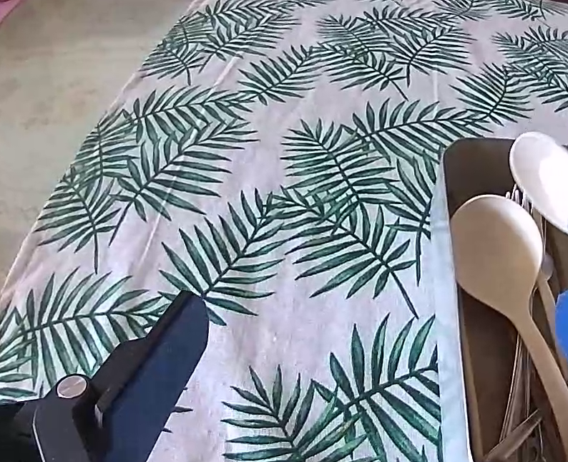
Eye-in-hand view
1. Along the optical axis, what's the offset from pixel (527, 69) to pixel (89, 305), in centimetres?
-12.7 cm
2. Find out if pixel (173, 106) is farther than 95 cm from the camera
no
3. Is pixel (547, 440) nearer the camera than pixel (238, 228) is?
yes
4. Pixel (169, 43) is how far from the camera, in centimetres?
46.0 cm
